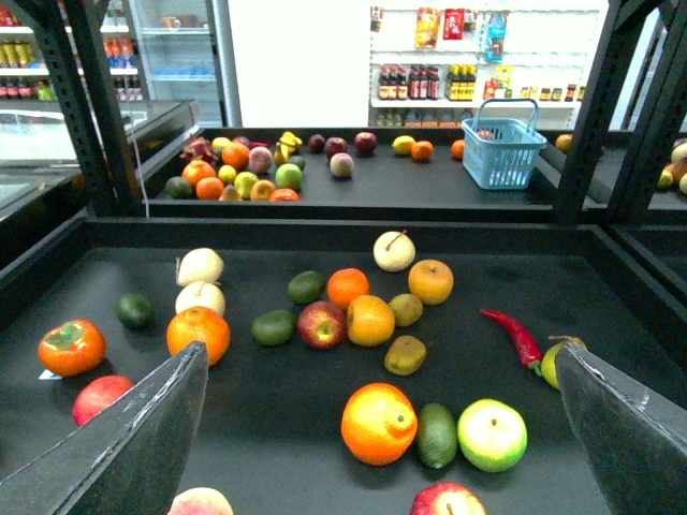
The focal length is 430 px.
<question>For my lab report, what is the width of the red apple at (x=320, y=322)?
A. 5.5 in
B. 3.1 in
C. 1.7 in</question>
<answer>B. 3.1 in</answer>
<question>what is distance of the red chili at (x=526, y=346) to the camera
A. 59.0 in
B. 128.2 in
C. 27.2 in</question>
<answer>C. 27.2 in</answer>
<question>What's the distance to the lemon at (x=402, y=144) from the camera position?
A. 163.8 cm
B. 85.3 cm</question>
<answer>A. 163.8 cm</answer>
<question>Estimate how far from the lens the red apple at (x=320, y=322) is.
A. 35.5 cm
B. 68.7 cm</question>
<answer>B. 68.7 cm</answer>
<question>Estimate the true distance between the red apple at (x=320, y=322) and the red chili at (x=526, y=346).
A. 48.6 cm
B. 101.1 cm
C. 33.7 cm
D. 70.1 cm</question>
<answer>C. 33.7 cm</answer>
